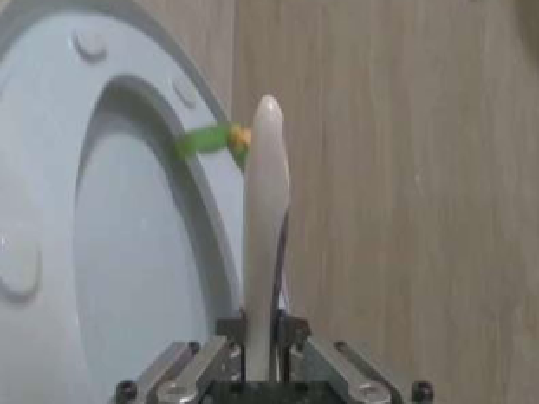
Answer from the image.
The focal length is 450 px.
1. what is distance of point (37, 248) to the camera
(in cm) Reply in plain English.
I'd estimate 33.4 cm.
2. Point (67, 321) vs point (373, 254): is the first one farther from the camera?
no
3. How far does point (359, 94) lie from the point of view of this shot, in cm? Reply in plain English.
It's roughly 91.2 cm from the lens.
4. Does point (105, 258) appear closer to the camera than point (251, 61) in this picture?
yes
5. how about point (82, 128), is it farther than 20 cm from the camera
yes
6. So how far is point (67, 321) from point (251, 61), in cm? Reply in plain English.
roughly 85.1 cm
